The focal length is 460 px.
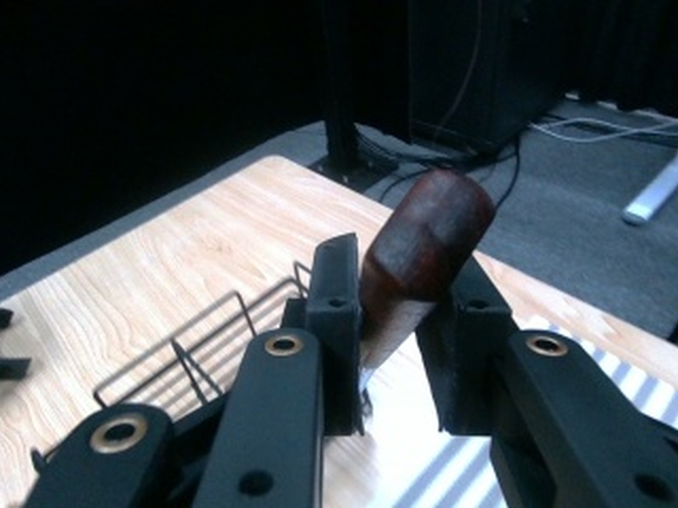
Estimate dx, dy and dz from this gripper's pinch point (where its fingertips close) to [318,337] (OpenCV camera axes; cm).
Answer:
(-1.3, 0.7, -3.7)

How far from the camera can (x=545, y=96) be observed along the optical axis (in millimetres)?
1950

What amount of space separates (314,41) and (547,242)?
36.26 inches

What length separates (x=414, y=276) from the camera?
0.241 feet

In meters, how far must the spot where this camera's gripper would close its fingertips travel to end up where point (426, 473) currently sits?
0.31

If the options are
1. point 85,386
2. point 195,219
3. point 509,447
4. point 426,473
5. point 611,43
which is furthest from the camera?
point 611,43

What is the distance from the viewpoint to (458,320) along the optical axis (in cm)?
7.4

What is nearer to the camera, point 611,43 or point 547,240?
point 547,240

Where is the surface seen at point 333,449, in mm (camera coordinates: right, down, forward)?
(-4, 166, 390)

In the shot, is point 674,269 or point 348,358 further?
point 674,269

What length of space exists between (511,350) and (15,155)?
944 mm

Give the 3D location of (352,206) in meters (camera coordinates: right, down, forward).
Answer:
(0.020, -0.067, 0.649)

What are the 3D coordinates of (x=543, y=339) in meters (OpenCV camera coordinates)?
(0.032, 0.014, 0.072)

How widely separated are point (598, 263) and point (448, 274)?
1477 mm

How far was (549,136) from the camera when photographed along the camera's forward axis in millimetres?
1908

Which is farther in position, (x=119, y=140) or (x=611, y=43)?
(x=611, y=43)

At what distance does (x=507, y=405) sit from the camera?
0.07m

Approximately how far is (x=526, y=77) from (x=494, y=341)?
6.339 ft

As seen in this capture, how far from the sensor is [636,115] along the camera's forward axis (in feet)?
6.44

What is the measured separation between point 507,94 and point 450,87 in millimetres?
209

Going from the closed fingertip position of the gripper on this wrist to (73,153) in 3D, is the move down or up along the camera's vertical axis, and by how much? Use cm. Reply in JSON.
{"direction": "up", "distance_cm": 19.5}

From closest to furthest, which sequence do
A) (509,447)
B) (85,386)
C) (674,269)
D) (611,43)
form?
1. (509,447)
2. (85,386)
3. (674,269)
4. (611,43)

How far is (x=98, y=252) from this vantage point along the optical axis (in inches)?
25.01

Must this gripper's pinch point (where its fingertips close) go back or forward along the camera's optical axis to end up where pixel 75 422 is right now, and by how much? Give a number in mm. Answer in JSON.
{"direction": "forward", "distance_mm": 328}

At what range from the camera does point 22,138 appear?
0.79 m

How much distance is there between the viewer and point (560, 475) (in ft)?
0.17

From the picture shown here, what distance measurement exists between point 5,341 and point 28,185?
409 millimetres
